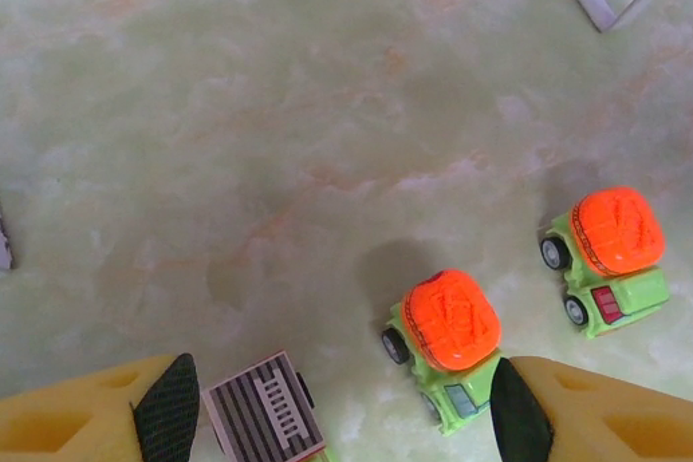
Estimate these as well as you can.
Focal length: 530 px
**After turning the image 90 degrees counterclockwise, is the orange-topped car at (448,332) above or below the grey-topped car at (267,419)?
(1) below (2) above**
2

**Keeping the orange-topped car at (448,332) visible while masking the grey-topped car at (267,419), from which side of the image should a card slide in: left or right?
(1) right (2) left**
2

